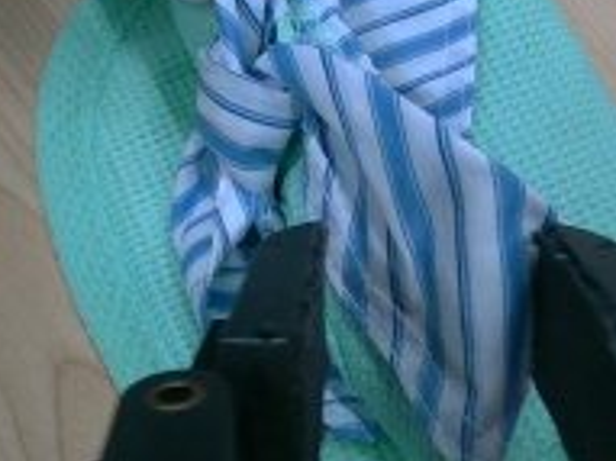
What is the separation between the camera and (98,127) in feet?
0.54

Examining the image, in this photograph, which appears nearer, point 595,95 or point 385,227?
point 385,227

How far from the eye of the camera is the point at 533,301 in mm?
94

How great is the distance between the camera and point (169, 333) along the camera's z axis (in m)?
0.14

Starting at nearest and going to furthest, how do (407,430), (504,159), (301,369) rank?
1. (301,369)
2. (407,430)
3. (504,159)

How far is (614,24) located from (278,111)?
11.3 cm

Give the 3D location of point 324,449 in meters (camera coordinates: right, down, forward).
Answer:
(0.003, 0.038, 0.122)

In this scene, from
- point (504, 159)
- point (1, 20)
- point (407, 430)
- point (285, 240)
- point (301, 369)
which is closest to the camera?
point (301, 369)

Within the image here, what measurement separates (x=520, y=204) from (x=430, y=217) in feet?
0.04

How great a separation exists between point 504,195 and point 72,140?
0.352 feet

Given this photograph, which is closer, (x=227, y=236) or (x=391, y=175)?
(x=391, y=175)

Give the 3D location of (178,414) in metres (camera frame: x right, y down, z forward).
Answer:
(-0.012, 0.017, 0.065)

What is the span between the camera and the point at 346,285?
110 millimetres

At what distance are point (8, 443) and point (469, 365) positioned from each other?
0.09m

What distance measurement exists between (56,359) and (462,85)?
100mm

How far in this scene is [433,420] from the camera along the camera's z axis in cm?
10.2

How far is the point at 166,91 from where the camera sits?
16.7 cm

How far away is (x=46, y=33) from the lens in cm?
17.7

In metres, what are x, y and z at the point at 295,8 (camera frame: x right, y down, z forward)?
(-0.002, -0.041, 0.130)

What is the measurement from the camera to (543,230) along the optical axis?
0.304ft

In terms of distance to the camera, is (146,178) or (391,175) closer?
(391,175)

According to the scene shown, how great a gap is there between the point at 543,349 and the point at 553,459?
1.98 inches

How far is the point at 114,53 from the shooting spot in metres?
0.17
